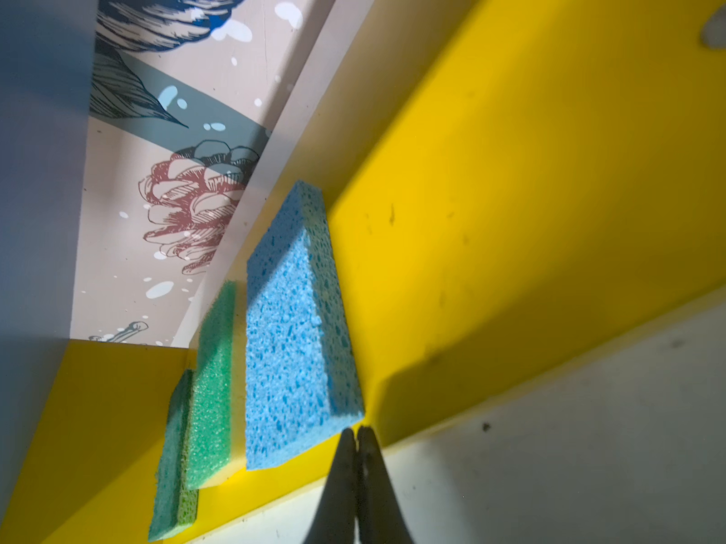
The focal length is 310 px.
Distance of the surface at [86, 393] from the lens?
0.30 metres
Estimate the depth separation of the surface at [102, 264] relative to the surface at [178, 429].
0.23 metres
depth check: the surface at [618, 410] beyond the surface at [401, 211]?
no
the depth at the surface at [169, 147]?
0.37 metres
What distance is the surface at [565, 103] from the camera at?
0.08 metres
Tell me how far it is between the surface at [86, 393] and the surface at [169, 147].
0.27 metres
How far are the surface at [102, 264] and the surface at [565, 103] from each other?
0.63 metres
